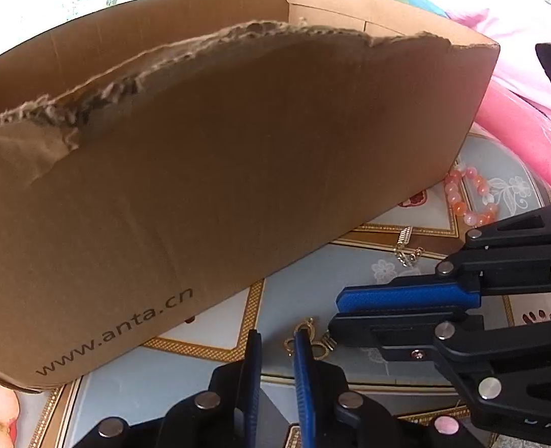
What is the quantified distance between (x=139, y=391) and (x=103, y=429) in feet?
0.178

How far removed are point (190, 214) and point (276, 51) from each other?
0.171 ft

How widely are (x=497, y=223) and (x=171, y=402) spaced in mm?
168

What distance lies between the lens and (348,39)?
3.00 inches

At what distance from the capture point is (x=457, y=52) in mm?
108

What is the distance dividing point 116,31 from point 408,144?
23.9cm

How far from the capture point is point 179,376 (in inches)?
4.49

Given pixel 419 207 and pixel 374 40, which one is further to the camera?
pixel 419 207

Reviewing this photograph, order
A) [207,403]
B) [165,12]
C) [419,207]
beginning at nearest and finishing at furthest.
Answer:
[207,403], [419,207], [165,12]

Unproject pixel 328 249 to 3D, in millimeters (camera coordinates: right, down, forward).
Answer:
(28, 13, 163)

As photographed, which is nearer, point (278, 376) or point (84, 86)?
point (84, 86)

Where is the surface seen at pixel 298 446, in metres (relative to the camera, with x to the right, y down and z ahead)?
(0.009, 0.085, 0.097)

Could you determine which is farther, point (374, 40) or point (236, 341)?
point (236, 341)

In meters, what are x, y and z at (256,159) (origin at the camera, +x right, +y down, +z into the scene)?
(-0.006, -0.019, 0.092)

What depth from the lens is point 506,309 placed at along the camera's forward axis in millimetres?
140

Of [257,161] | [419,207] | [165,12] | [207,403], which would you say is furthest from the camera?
[165,12]

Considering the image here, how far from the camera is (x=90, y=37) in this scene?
189 mm

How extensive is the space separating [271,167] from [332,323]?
6.8 centimetres

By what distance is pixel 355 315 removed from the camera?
117mm

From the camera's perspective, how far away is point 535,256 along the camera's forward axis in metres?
0.092

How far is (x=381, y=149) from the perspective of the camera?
0.130 meters

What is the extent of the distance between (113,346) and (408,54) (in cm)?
16.1

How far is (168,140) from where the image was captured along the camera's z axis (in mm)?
69
